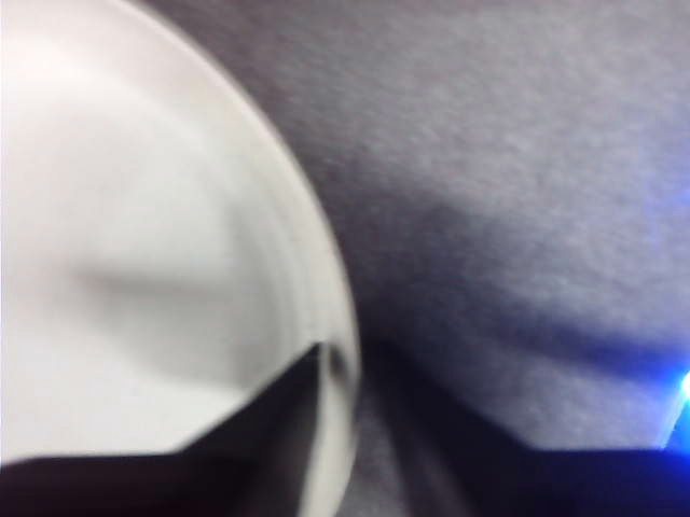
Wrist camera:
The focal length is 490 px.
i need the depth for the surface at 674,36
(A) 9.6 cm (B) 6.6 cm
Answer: (A) 9.6 cm
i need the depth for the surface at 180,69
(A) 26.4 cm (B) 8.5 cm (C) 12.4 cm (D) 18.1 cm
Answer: (C) 12.4 cm
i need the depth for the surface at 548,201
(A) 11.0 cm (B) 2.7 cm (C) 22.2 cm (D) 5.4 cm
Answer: (A) 11.0 cm
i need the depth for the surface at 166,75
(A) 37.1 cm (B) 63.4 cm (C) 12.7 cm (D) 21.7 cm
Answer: (C) 12.7 cm
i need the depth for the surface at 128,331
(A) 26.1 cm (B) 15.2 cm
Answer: (B) 15.2 cm
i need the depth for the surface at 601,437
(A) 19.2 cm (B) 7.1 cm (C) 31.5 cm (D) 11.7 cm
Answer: (D) 11.7 cm
